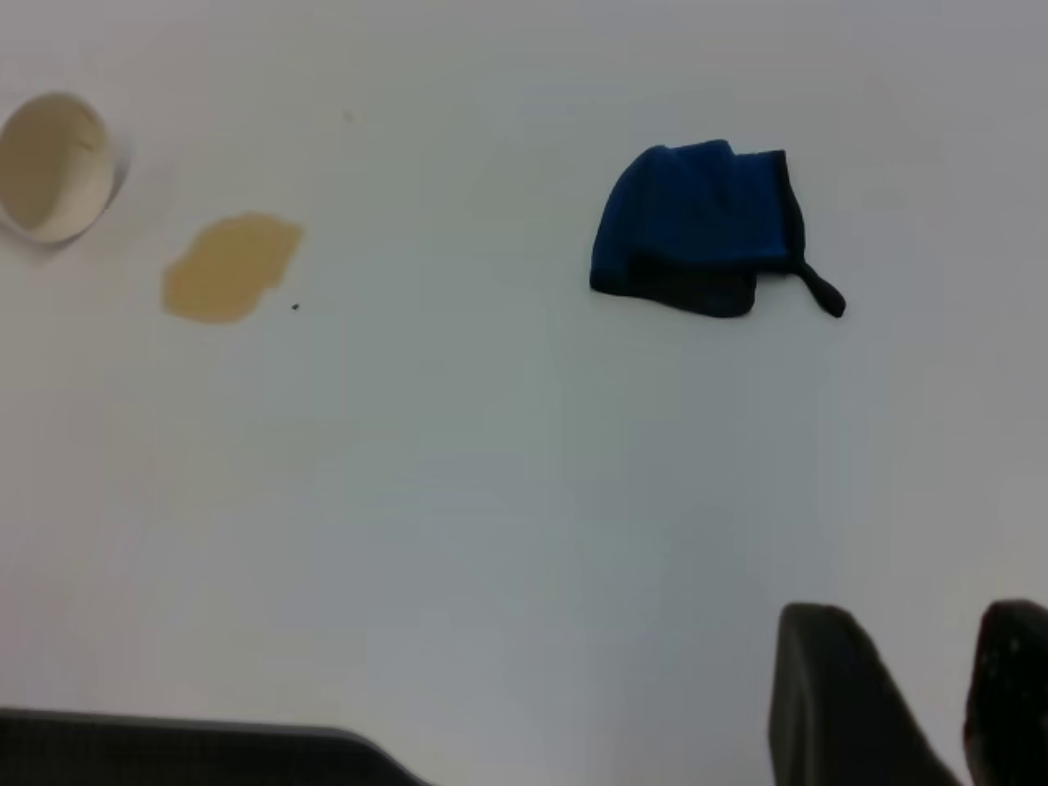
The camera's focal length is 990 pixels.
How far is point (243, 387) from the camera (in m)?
0.57
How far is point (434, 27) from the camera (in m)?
0.74
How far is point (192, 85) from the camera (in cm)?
71.5
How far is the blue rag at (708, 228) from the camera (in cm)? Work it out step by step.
Actual size ≈ 12.6 cm
Edge pixels: (598, 228), (803, 228)
Apparent size = 803 - 598 = 205 px
Distance from the camera = focal length × actual size / apparent size = 990 × 12.6 / 205 = 60.8 cm
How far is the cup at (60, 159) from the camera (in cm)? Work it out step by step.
Actual size ≈ 9.3 cm
Edge pixels: (60, 92), (60, 243)
Apparent size = 243 - 92 = 151 px
Distance from the camera = focal length × actual size / apparent size = 990 × 9.3 / 151 = 61.0 cm
